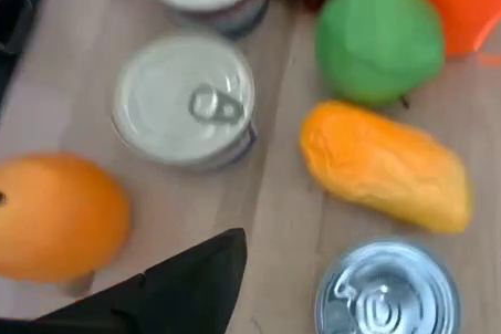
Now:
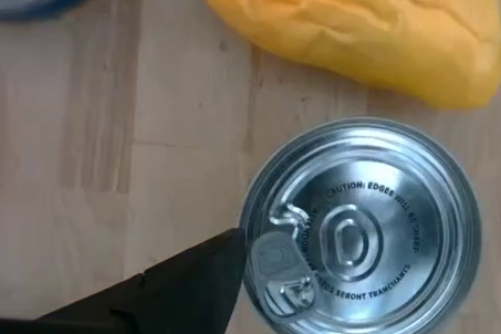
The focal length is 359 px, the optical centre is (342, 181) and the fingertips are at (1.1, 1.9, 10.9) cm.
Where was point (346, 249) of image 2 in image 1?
[378, 315]
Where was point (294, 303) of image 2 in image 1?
out of view
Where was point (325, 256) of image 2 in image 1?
[366, 318]
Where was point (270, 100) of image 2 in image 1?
[333, 222]
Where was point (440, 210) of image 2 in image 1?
[436, 294]
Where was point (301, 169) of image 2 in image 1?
[353, 265]
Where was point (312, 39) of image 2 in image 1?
[365, 197]
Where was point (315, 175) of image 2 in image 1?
[361, 269]
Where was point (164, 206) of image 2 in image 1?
[263, 284]
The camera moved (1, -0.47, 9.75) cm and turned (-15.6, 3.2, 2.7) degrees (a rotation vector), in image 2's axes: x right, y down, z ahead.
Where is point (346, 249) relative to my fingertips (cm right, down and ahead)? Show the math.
Match in image 1: (378, 315)
Lens distortion: small
With the camera's turn undone = (378, 315) rotated by (15.6, -3.2, -2.7) degrees = (360, 210)
Disparity in y = 210 − 249 = -39 px
Pixels from centre = 210 − 181 = 29 px
Depth = (focal length × move down − pixels from centre × move ahead) ÷ disparity = (359 × (-0.47) − 29 × 9.75) ÷ (-39) = (-168.73 − 282.75) ÷ (-39) = -451.48 ÷ (-39) = 11.6 cm
Right of the camera = (x − centre x) × depth ÷ focal length = (346 − 342) × 11.6 ÷ 359 = 0.1 cm
Down from the camera = (y − centre y) × depth ÷ focal length = (249 − 181) × 11.6 ÷ 359 = 2.2 cm
From the fingertips = (right, down, depth) − fingertips = (0.1, 2.2, 11.6) − (1.1, 1.9, 10.9) = (-1.0, 0.3, 0.7) cm
Between the fingers? maybe
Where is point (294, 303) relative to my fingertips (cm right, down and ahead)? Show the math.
Match in image 1: out of view, so can't triangulate
Estimated depth ≈ 12.1 cm
Right of the camera = (x − centre x) × depth ÷ focal length = (294 − 342) × 12.1 ÷ 359 = -1.6 cm
Down from the camera = (y − centre y) × depth ÷ focal length = (303 − 181) × 12.1 ÷ 359 = 4.1 cm
From the fingertips = (right, down, depth) − fingertips = (-1.6, 4.1, 12.1) − (1.1, 1.9, 10.9) = (-2.7, 2.2, 1.2) cm
Between the fingers? no
